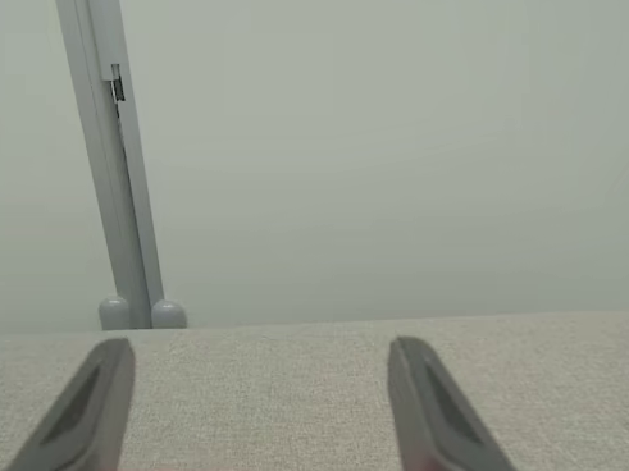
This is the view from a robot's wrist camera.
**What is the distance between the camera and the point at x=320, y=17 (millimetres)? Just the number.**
606

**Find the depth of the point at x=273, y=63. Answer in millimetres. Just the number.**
620

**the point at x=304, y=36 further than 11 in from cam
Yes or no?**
yes

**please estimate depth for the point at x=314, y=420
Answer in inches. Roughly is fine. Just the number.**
12

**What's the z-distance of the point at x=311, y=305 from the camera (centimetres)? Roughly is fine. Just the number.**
72

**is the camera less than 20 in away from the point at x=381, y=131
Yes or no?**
no

